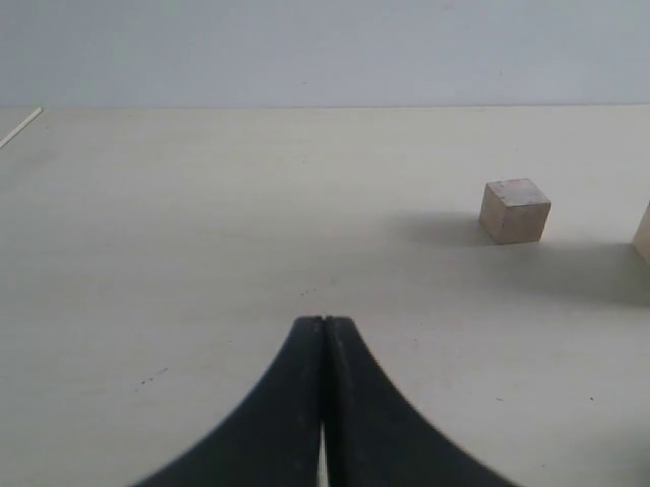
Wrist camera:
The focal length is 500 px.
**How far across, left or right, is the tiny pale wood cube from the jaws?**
Should be 15.5 cm right.

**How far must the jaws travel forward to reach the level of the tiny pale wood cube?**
It's 28.5 cm.

